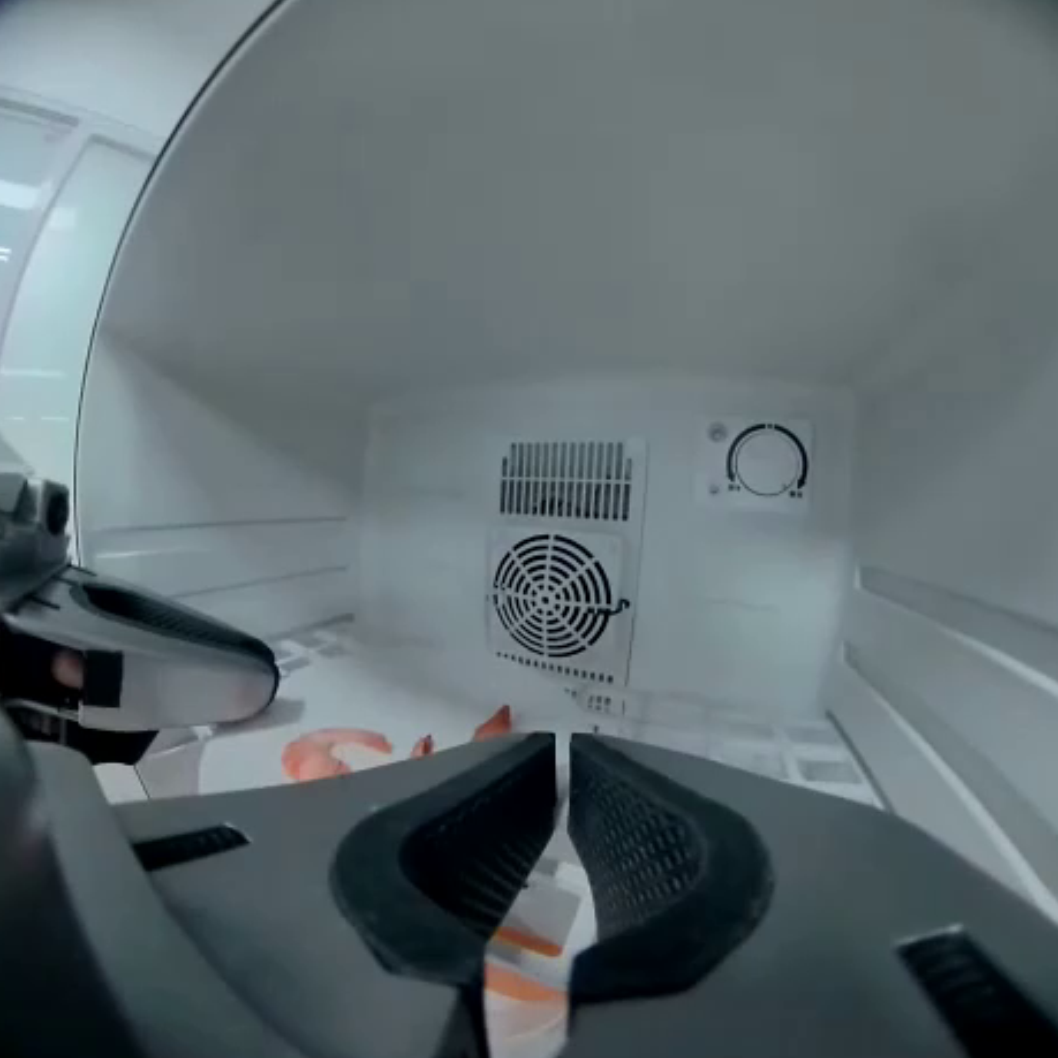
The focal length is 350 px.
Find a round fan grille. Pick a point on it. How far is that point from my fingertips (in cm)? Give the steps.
Where the fingertips would meet: pixel (537, 728), depth ≈ 10.7 cm
Round fan grille: pixel (549, 586), depth ≈ 21.8 cm
Ahead = object depth - fingertip depth = 21.8 - 10.7 = 11.1 cm
Right of the fingertips ≈ 0.1 cm
Down from the fingertips ≈ -4.0 cm
Total distance = √(ahead² + right² + down²) = √(11.1² + 0.1² + (-4.0)²) = 11.8 cm
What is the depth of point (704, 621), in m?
0.195
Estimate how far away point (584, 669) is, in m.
0.217
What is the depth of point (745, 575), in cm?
18.4
